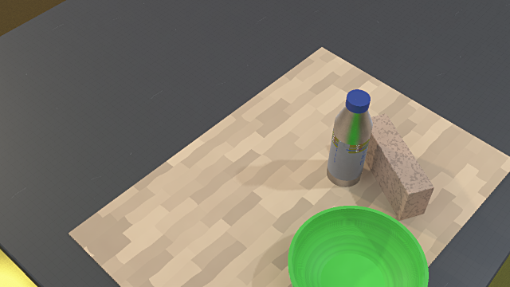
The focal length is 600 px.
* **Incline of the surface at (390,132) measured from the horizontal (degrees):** 0
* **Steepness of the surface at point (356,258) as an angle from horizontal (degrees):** 1
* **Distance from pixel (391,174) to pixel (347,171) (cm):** 6.0
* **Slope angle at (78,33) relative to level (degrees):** 0
